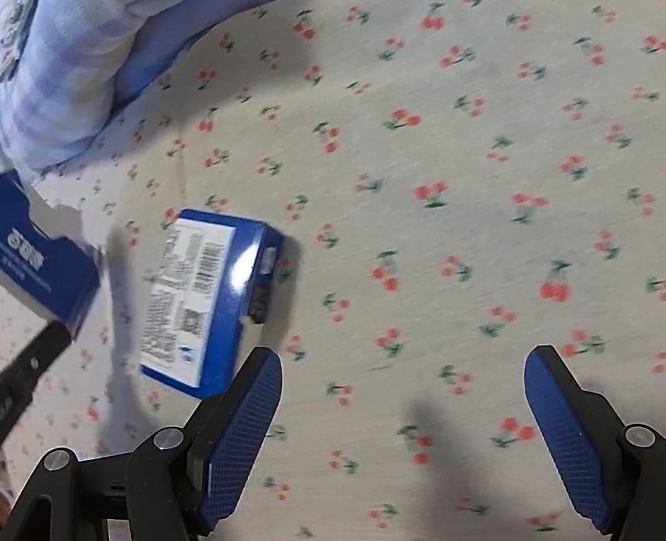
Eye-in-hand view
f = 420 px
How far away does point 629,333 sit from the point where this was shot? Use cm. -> 14.5
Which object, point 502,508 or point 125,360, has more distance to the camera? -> point 125,360
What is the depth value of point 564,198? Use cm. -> 16.6
